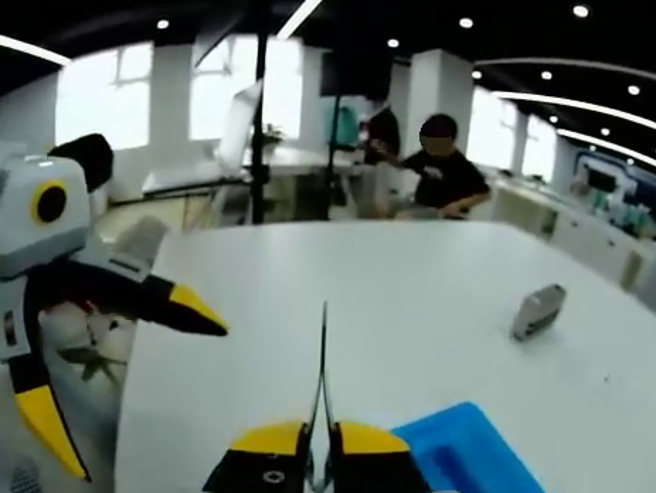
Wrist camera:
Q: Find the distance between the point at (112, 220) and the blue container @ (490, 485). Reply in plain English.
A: About 3.88 m apart.
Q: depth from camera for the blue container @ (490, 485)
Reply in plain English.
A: That's 0.15 m.
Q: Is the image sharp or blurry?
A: Somewhat blurry
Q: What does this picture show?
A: It shows a robot's view over a white table, with black and yellow gripper fingers in the foreground and people in the room behind.
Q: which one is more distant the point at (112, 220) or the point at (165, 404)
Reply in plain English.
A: That would be the point at (112, 220).
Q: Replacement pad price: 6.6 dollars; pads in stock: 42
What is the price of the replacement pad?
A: The replacement pad costs 6.6 dollars.
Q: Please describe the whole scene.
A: A white table fills the middle of a bright indoor room, with a small grey object standing on it and a blue item at its near edge. Black and yellow gripper fingers are at the bottom, and another gripper is on the left. In the background, a person in a dark T-shirt sits near the table, with large windows and a dark ceiling with lights beyond.
